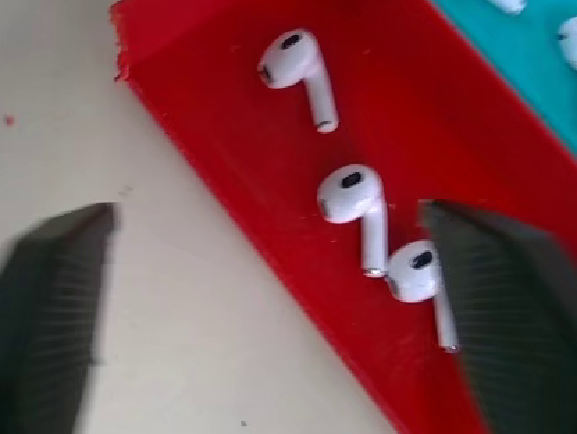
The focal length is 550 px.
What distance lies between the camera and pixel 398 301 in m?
0.178

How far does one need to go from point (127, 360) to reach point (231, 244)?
4.7 cm

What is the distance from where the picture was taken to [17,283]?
0.068 m

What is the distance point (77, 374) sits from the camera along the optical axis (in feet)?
0.255

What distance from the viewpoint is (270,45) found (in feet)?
0.613

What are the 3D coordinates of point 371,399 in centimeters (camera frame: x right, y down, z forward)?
(2.5, 5.5, 17.4)

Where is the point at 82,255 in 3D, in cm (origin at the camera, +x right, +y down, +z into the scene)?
(-3.1, 0.6, 8.1)

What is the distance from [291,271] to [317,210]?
0.022m

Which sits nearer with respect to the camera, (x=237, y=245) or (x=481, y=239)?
(x=481, y=239)

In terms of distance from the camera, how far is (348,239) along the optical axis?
0.179m

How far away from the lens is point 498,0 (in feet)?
0.684

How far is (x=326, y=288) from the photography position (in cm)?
17.6

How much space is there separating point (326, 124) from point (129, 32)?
0.069 metres

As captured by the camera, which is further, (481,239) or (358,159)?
(358,159)

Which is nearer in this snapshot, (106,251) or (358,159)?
(106,251)

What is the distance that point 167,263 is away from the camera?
0.170m

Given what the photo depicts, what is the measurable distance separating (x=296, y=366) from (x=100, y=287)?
3.72 inches

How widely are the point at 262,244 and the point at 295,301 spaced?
0.021 meters

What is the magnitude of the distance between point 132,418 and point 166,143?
8.4 centimetres

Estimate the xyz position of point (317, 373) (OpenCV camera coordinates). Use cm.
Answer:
(0.9, 4.8, 17.4)

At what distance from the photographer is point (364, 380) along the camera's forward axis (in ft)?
0.568
